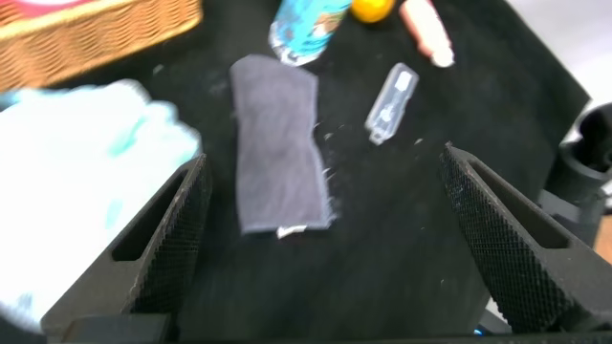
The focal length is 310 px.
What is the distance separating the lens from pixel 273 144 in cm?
29.7

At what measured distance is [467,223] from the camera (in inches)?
4.02

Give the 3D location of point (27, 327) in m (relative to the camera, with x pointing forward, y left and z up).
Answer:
(0.206, 0.184, -0.105)

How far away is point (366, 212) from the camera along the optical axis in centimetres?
33.9

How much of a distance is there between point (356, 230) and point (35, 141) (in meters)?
0.271

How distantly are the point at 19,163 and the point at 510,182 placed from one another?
0.544 m

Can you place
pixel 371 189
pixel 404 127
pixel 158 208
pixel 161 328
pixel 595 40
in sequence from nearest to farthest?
pixel 161 328
pixel 158 208
pixel 371 189
pixel 404 127
pixel 595 40

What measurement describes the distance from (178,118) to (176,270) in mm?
243

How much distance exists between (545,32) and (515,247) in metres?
0.804

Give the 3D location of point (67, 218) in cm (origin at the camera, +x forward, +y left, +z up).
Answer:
(17.6, 13.4, -2.7)

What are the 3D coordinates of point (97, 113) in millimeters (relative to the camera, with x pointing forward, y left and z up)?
(194, 129, 37)

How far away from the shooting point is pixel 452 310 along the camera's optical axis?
334 millimetres

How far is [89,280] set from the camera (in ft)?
0.226

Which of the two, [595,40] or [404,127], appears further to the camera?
[595,40]

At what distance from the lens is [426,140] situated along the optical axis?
0.413 meters

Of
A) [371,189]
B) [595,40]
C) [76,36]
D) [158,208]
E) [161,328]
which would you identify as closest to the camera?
[161,328]

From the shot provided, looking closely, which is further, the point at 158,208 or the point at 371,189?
the point at 371,189

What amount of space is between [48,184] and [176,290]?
0.138 meters

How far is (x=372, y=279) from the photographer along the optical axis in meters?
0.310

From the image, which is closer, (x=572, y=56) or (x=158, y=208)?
(x=158, y=208)

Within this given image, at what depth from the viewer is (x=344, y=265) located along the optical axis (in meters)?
0.305

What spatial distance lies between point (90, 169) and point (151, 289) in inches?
5.59

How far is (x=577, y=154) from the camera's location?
0.498 m
